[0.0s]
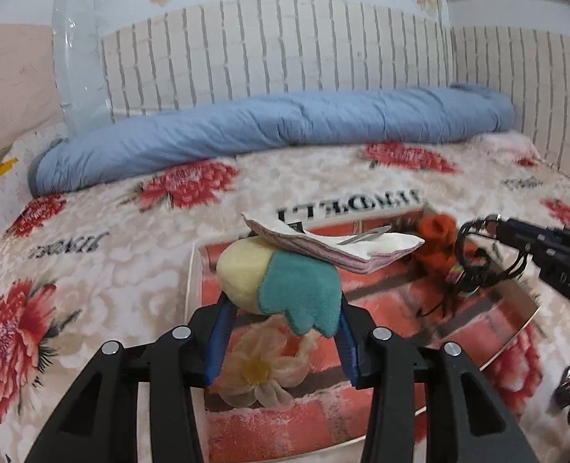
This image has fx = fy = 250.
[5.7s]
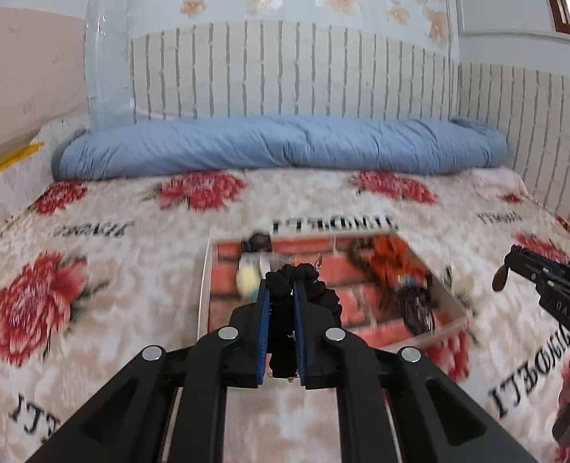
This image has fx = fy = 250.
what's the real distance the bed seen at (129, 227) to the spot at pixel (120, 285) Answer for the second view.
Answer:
7.4 inches
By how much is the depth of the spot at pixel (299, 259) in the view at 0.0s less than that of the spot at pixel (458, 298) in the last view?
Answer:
8.8 inches
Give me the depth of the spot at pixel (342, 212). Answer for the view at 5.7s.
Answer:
21.1 inches
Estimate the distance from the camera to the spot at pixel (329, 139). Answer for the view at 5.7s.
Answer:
30.7 inches
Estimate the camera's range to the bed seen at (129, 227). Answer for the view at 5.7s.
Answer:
17.9 inches
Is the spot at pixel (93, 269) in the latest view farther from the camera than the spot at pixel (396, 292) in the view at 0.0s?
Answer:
yes
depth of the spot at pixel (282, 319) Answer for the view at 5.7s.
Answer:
4.2 inches
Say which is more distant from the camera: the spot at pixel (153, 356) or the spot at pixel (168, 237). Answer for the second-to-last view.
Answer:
the spot at pixel (168, 237)
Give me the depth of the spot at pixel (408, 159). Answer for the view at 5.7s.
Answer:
31.1 inches
